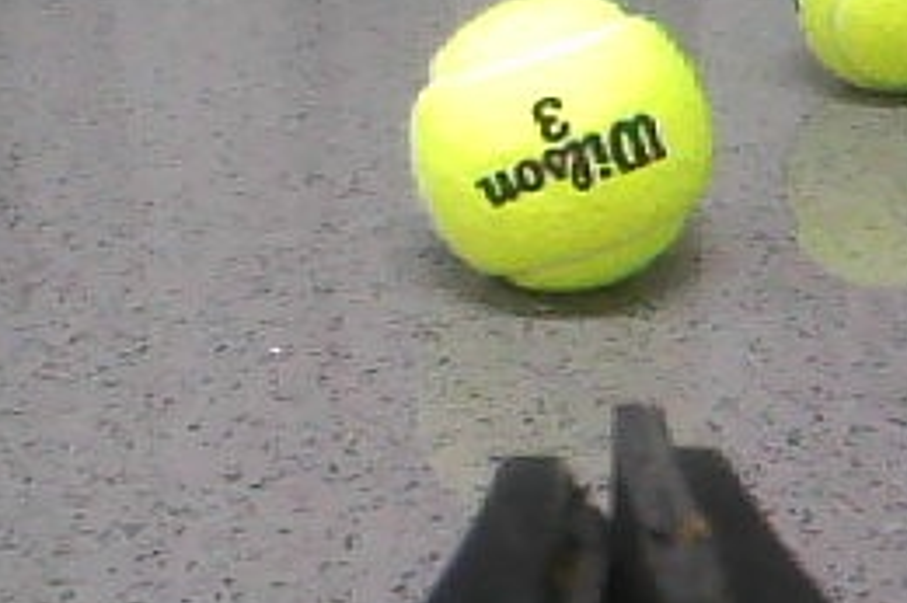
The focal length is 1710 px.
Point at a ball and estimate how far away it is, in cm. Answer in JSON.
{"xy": [556, 134], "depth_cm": 36.5}
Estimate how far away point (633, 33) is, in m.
0.380
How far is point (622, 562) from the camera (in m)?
0.114
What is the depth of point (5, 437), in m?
0.334
